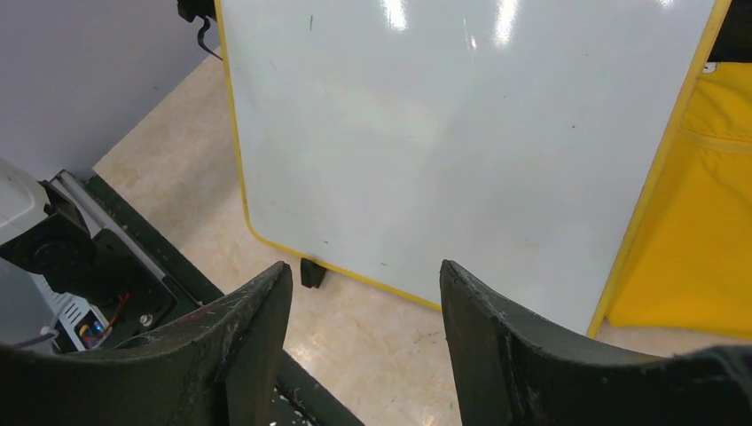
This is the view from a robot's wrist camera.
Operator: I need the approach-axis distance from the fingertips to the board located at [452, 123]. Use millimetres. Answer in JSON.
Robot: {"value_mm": 141}
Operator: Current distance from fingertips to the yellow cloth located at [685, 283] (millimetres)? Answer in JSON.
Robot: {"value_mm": 271}
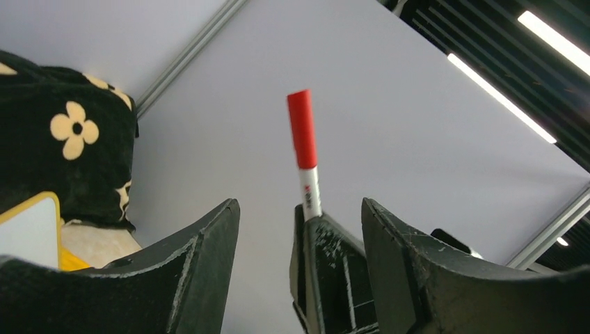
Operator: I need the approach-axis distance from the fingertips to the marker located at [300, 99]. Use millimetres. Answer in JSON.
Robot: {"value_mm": 38}
